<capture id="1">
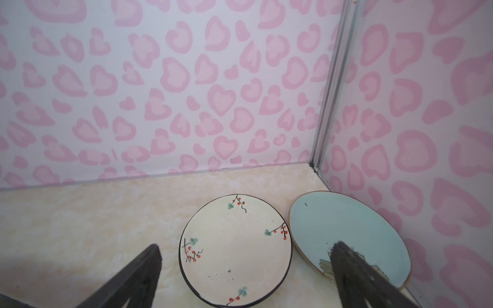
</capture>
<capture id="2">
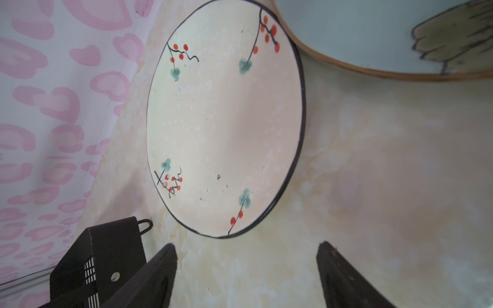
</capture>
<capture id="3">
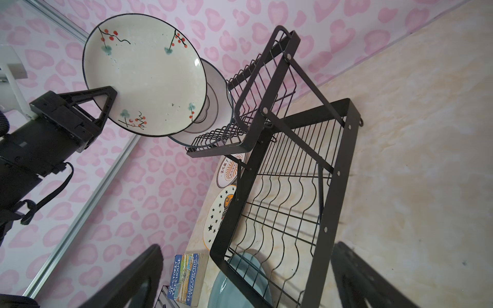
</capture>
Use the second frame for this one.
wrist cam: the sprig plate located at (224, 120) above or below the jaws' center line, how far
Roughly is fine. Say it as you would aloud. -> Up thirty-nine millimetres.
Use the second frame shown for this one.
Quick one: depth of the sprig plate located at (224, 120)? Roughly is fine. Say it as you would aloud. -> One hundred seventy-two millimetres.
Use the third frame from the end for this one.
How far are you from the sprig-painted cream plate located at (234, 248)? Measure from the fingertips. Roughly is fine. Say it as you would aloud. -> Two hundred forty-six millimetres.
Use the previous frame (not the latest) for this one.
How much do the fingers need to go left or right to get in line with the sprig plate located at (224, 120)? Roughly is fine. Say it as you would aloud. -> Left nineteen millimetres.
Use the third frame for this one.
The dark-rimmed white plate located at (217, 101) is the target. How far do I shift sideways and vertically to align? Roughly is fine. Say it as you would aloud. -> Left sixty-seven millimetres, up two millimetres.
